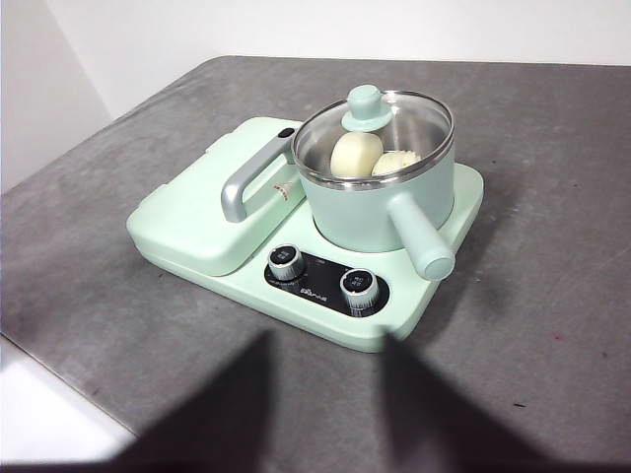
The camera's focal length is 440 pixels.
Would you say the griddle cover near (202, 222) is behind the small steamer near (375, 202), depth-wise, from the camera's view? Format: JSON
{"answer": true}
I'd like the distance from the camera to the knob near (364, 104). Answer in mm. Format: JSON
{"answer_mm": 404}
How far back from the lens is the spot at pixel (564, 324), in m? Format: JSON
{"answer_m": 0.399}
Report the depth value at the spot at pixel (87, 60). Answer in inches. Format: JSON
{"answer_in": 59.2}
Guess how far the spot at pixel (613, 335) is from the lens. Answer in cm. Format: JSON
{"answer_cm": 38.1}
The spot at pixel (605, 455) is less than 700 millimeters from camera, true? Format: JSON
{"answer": true}
